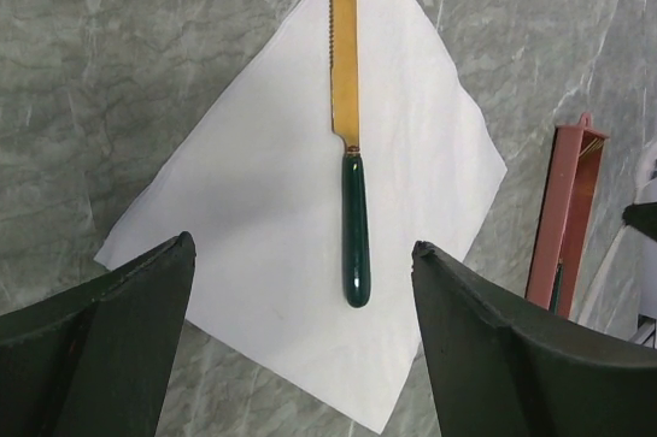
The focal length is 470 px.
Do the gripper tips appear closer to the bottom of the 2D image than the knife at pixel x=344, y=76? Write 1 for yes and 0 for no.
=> 1
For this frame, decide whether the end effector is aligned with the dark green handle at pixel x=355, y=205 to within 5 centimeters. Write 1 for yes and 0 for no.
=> 0
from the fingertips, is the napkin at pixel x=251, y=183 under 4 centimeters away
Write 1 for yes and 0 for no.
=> 0
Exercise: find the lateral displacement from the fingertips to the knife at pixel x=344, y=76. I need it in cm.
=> right: 1.6 centimeters
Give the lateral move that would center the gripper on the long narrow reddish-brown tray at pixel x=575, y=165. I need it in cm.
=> right: 20.7 centimeters
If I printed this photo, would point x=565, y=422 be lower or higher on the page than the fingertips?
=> lower
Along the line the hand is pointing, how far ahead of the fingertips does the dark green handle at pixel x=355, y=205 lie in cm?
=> about 7.0 centimeters
